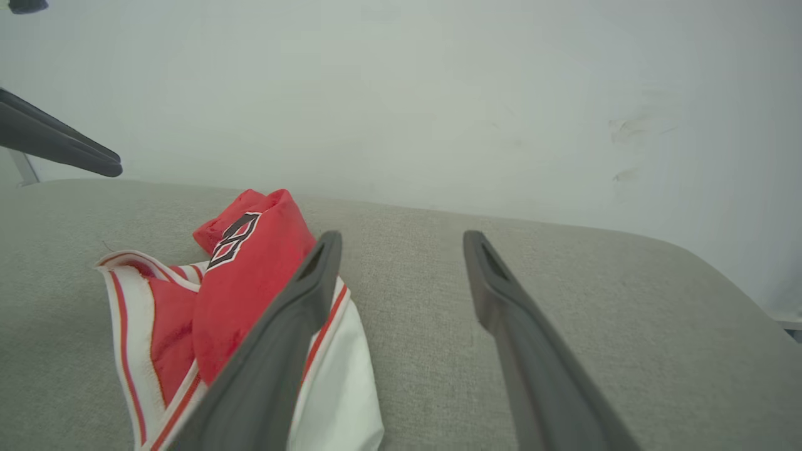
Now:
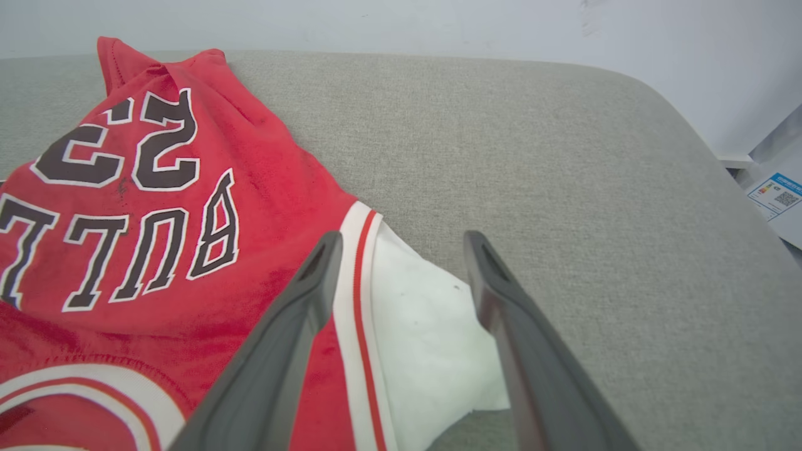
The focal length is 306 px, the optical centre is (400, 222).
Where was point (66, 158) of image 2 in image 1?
hidden
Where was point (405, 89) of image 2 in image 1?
hidden
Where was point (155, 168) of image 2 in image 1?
hidden
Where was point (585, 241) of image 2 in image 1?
[690, 420]
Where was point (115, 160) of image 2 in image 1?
hidden
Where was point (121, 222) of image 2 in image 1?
hidden
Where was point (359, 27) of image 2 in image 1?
[423, 186]
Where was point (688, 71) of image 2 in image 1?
[720, 236]
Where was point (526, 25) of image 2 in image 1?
[566, 194]
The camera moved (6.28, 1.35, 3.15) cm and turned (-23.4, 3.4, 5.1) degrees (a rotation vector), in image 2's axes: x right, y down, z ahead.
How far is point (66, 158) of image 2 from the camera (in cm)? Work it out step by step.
In image 1: hidden, so can't triangulate
Depth by eye ≈ 17.5 cm
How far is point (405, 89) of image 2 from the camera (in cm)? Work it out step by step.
In image 1: hidden, so can't triangulate
Depth by eye ≈ 30.4 cm
